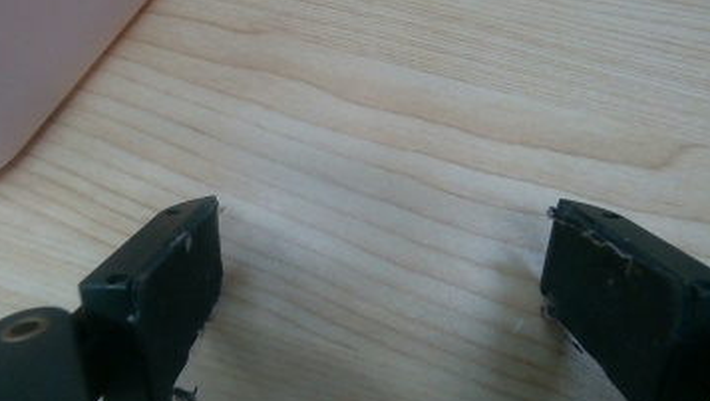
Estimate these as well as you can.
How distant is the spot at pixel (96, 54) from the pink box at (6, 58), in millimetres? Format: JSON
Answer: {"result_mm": 29}
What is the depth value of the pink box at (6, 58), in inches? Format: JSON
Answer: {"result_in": 5.4}
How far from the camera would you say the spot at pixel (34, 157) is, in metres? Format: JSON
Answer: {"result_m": 0.148}
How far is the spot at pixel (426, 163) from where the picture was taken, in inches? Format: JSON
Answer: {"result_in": 5.7}
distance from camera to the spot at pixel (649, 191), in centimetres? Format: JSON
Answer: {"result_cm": 14.0}
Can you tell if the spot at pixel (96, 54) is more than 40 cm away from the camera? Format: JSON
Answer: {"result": false}
